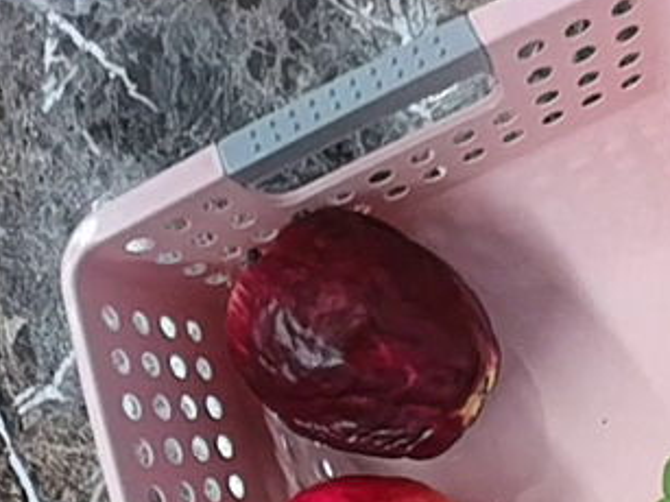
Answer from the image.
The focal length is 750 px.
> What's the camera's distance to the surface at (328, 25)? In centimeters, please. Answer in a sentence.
The surface at (328, 25) has a depth from the camera of 30.3 cm.
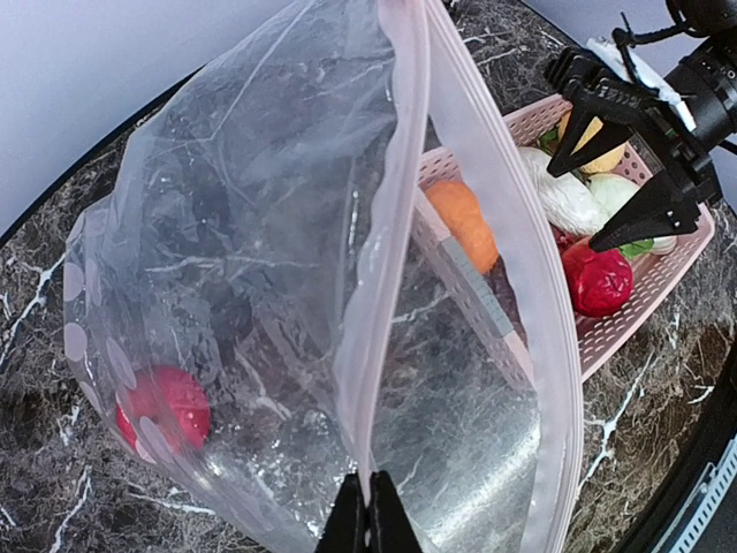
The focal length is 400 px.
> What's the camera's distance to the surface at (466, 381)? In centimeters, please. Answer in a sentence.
The surface at (466, 381) has a depth from the camera of 32.8 cm.
